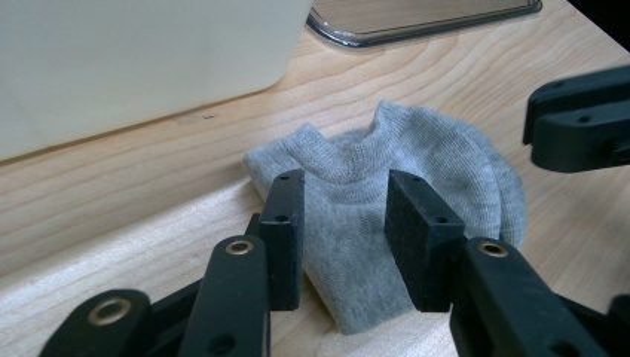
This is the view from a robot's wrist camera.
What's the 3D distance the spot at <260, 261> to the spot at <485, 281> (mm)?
roughly 44 millimeters
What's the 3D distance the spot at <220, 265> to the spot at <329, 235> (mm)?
roughly 103 millimeters
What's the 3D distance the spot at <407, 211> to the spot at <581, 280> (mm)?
roughly 253 millimeters
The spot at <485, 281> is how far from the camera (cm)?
Its depth is about 6.0 centimeters.
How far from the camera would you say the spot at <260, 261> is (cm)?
Its depth is about 6.7 centimeters.
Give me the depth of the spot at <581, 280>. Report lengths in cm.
The spot at <581, 280> sits about 24.9 centimeters away.
